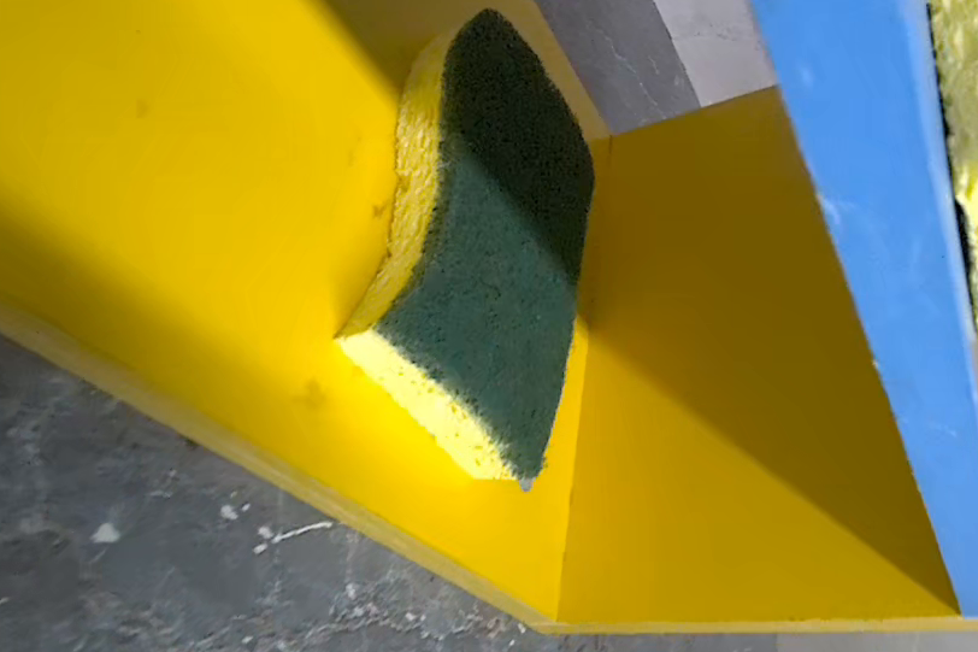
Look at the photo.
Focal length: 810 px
Question: What's the biggest dimension of the green sponge @ x=463, y=323 (centimetres)? No need to be exact. Reply in plain English.
Answer: Around 11 centimetres, longest side.

